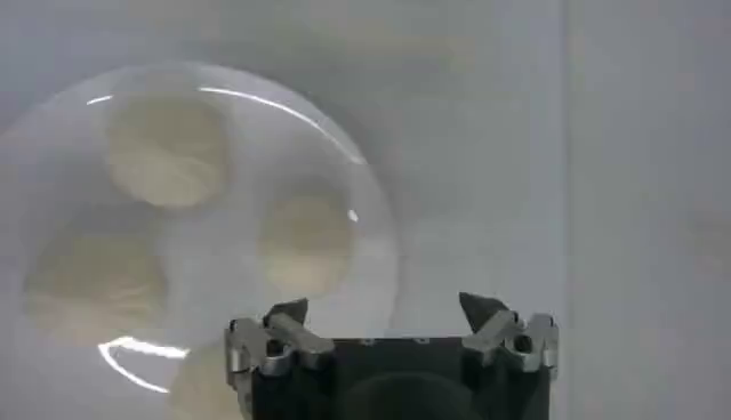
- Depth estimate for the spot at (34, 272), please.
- 26.4 centimetres.
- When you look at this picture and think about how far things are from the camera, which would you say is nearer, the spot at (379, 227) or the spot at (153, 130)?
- The spot at (153, 130).
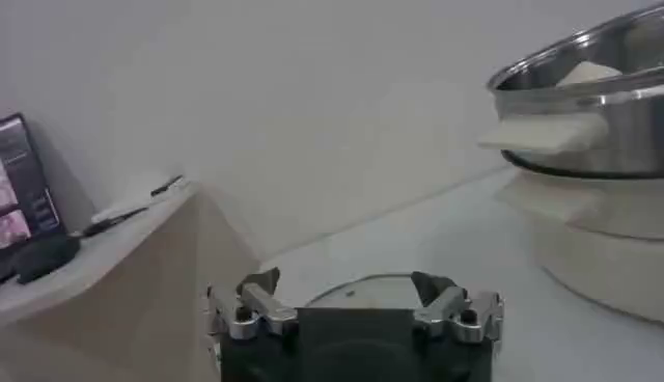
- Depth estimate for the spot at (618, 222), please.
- 26.8 centimetres.
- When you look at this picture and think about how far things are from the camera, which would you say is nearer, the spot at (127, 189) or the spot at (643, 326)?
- The spot at (643, 326).
